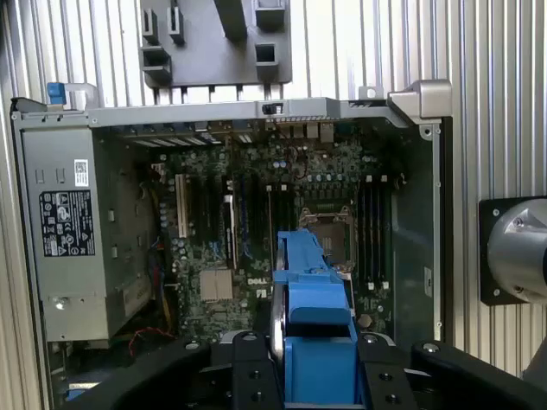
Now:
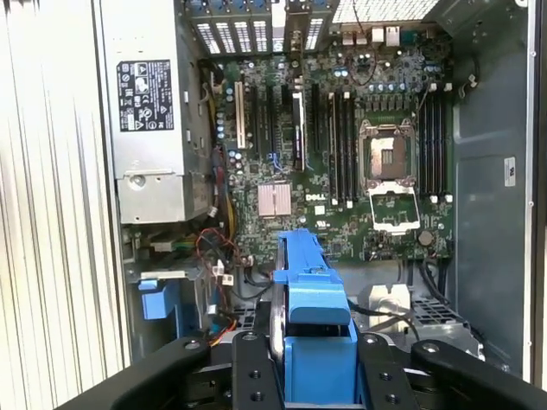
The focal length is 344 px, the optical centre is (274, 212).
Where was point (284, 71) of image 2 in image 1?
[225, 160]
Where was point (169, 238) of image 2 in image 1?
hidden
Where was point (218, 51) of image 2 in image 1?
[158, 146]
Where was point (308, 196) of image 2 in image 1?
[250, 280]
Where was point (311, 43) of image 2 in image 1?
[246, 140]
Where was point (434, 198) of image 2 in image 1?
[370, 285]
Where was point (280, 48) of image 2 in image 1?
[219, 142]
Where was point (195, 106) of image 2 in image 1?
[130, 210]
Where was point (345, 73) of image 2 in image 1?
[283, 164]
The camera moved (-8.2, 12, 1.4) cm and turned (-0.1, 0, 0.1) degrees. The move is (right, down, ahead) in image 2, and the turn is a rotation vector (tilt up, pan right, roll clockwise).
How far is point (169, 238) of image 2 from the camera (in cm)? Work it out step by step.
In image 1: hidden, so can't triangulate
Estimated depth ≈ 40.5 cm
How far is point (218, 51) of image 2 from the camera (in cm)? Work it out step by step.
In image 1: (158, 146)
Lens distortion: small
Corrected for the turn = (158, 146) rotated by (0.1, 0, -0.1) degrees = (158, 146)
Disparity in y = 146 - 51 = 95 px
Pixels from centre = 146 - 212 = -66 px
Depth = (focal length × move down - pixels from centre × move ahead) / disparity = (344 × 12 - (-66) × 1.4) / 95 = (4128 - (-92.4)) / 95 = 4220.4 / 95 = 44.4 cm
